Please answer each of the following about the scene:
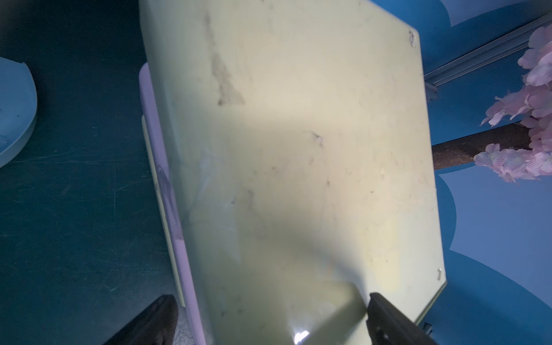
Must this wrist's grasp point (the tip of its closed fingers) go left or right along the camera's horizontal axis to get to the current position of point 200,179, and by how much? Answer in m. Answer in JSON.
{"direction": "left", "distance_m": 0.024}

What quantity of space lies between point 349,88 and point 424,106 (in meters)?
0.09

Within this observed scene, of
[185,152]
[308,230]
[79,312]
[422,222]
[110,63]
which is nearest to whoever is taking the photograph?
[185,152]

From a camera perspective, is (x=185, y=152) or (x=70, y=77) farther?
(x=70, y=77)

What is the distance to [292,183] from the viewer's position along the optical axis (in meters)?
0.08

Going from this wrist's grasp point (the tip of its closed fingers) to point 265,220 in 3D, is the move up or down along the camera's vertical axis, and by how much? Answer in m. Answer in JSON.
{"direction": "up", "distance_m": 0.035}

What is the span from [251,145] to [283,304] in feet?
0.19

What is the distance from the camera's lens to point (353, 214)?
99mm

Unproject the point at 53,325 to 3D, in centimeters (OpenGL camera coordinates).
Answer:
(-21.1, -13.2, -18.3)

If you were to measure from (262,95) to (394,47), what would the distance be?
112mm

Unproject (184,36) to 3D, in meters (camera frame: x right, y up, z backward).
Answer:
(-0.028, 0.042, -0.061)

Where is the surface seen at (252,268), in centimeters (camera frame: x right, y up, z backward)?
(-0.8, -3.1, -7.0)

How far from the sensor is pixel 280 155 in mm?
77

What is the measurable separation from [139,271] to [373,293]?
24.7cm

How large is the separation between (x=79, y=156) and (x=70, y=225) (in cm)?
6.7

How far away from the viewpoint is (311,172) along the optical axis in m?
0.09

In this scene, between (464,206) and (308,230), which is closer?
(308,230)

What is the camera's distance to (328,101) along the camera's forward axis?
0.09m

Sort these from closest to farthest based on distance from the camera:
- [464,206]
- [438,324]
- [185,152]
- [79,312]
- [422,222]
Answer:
[185,152], [422,222], [79,312], [464,206], [438,324]

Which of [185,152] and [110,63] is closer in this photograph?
[185,152]

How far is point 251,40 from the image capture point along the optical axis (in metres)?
0.07

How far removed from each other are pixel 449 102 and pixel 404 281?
2.035 feet

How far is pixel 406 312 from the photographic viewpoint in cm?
11.9

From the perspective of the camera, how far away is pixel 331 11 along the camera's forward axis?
0.10 metres

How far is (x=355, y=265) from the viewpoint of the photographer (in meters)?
0.10

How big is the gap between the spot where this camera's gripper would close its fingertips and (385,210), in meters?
0.08

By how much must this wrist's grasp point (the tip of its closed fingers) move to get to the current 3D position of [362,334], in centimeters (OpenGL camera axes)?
(4.4, -2.3, -0.1)
